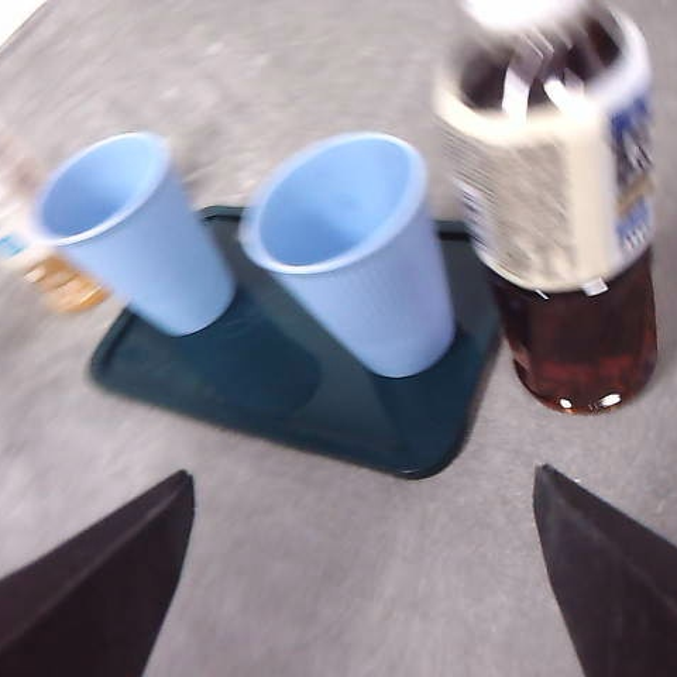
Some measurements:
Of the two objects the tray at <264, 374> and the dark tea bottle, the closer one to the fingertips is the dark tea bottle.
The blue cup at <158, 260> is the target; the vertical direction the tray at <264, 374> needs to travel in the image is up.
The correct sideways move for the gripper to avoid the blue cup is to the right.
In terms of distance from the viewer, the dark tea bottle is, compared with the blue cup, closer.
